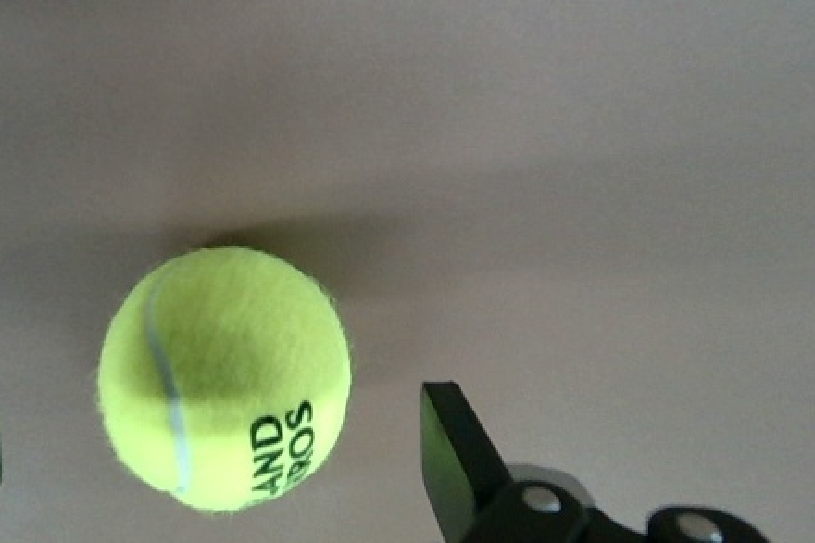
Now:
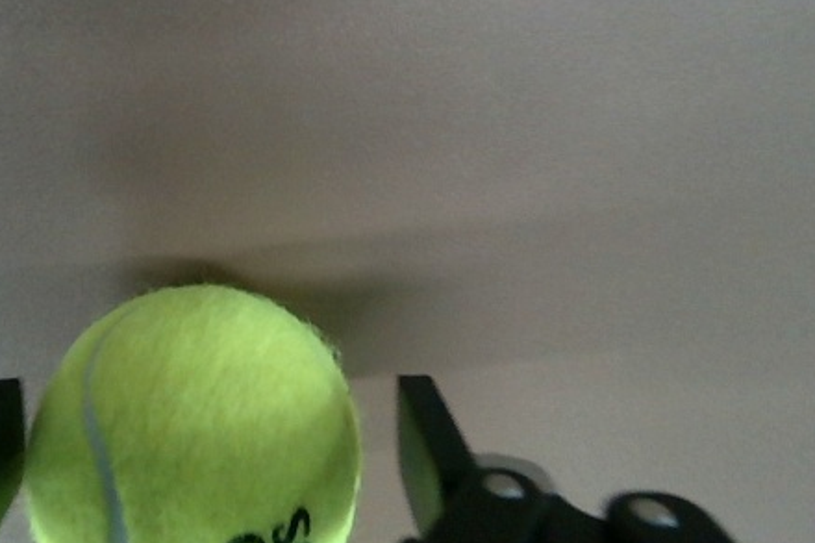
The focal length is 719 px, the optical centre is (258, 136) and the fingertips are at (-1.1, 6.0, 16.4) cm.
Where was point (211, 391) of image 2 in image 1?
[241, 316]
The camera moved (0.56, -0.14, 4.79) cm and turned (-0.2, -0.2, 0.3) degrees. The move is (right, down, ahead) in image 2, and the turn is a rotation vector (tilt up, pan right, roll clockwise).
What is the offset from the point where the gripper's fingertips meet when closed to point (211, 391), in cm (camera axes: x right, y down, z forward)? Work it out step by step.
In image 1: (241, 316)
Lens distortion: small
With the camera's turn undone = (241, 316) rotated by (0.2, 0.2, -0.3) degrees = (244, 313)
Disparity in y = 313 - 391 = -78 px
Pixels from centre = 313 - 136 = 177 px
Depth = (focal length * move down - pixels from centre * move ahead) / disparity = (719 * (-0.14) - 177 * 4.79) / (-78) = (-100.66 - 847.83) / (-78) = -948.49 / (-78) = 12.2 cm
Right of the camera = (x - centre x) * depth / focal length = (211 - 258) * 12.2 / 719 = -0.8 cm
Down from the camera = (y - centre y) * depth / focal length = (391 - 136) * 12.2 / 719 = 4.3 cm
Offset = (right, down, depth) - fingertips = (-0.8, 4.3, 12.2) - (-1.1, 6.0, 16.4) = (0.3, -1.7, -4.2) cm
Would the fingertips close on that exact spot? no
